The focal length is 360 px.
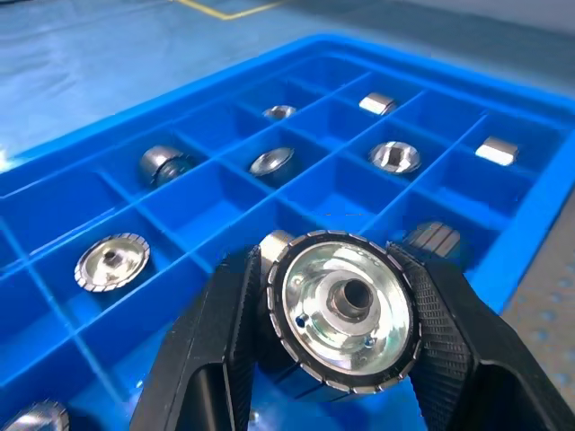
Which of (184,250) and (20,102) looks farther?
(20,102)

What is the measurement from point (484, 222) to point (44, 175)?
23.7 centimetres

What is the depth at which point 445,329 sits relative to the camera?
6.7 centimetres

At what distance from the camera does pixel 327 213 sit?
23.1 cm

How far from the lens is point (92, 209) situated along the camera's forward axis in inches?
8.72

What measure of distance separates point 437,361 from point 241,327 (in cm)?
3.9

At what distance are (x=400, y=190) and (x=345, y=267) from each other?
0.136 meters

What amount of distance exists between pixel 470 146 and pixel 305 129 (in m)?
0.114

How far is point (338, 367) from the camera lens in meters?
0.070

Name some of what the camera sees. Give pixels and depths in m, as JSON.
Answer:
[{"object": "metal roller", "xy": [346, 306], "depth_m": 0.074}]

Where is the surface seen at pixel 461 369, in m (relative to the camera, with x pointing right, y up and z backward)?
(0.031, -0.027, -0.060)

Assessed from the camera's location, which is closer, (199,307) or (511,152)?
(199,307)

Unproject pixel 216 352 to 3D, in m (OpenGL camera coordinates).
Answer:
(-0.011, -0.023, -0.060)

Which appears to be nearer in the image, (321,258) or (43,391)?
(321,258)

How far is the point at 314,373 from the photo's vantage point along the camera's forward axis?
2.68 inches

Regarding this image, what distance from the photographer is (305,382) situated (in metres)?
0.072

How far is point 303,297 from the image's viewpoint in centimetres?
7.7

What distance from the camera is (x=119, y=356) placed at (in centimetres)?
16.1
